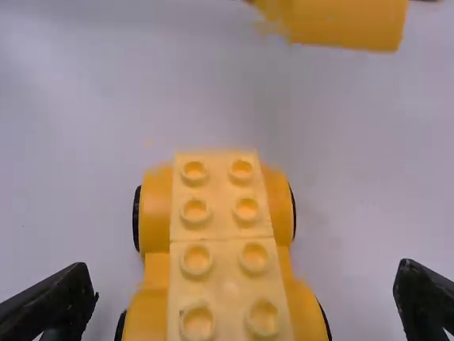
From where the picture was taken, the held block located at 344,11 is about 7.3 cm away.
Seen from the wrist camera, the held block located at 344,11 is offset from the fingertips by 2.3 cm right.
In image space, the end effector points at the held block located at 344,11 after moving up.
